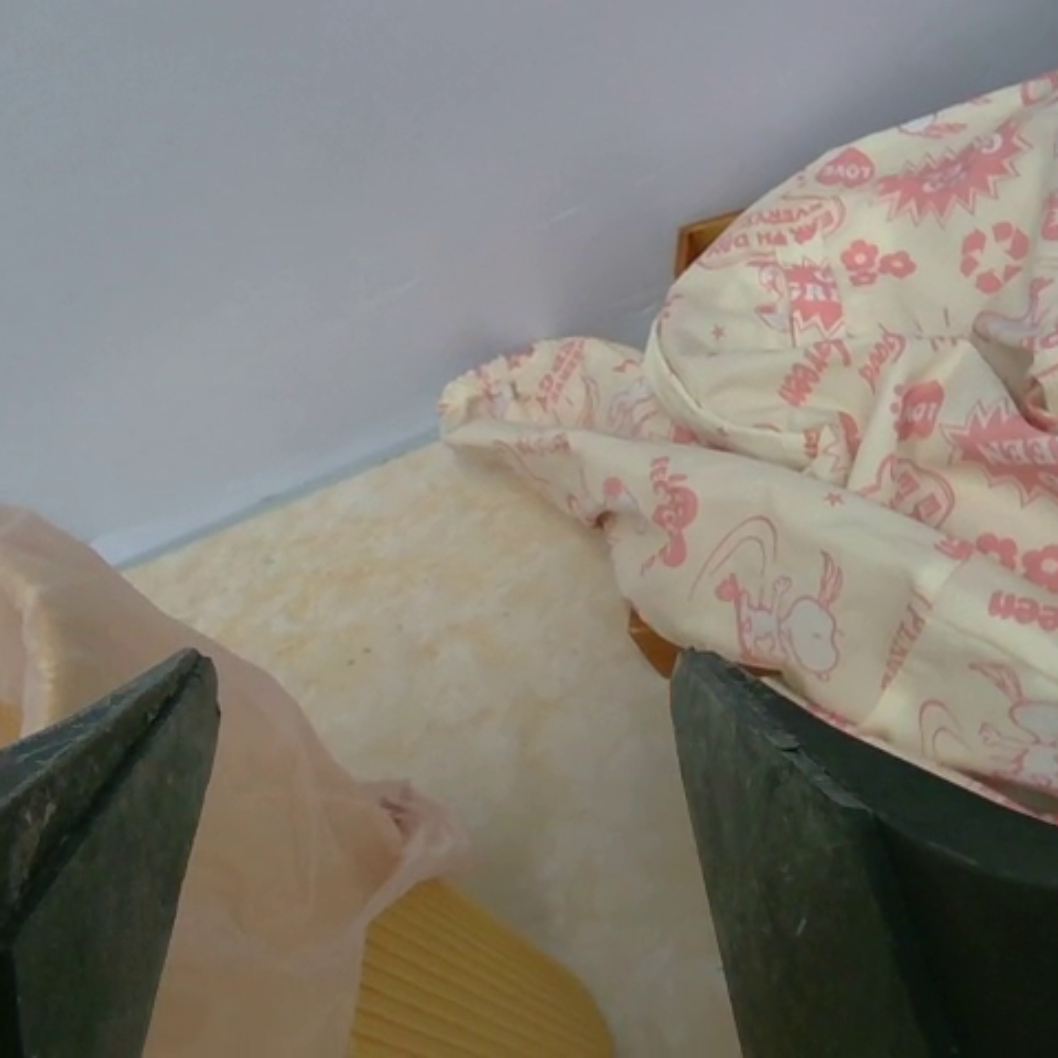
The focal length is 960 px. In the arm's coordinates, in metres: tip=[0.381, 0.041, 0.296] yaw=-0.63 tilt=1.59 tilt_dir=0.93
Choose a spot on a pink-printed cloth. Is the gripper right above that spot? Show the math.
Pink-printed cloth: pixel (984, 468)
Going straight down, the gripper lands at: (845, 1051)
Error right in the image ≈ 0.107 m
Error up in the image ≈ 0.149 m
Image right, in the arm's axes = (cos(yaw), sin(yaw)) = (cos(-0.63), sin(-0.63)) = (0.808, -0.589)
Image up, in the arm's axes = (-sin(yaw), cos(yaw)) = (0.589, 0.808)
Move = error right × image right + error up × image up = 0.107 × (0.808, -0.589) + 0.149 × (0.589, 0.808) = (0.174, 0.057) m
New position = tip + move = (0.381, 0.041) + (0.174, 0.057) = (0.555, 0.098) m
Distance to move = √(0.174² + 0.057²) = 0.183 m
Lined up (within 0.02 m)? 0.183 ≥ 0.02, so no
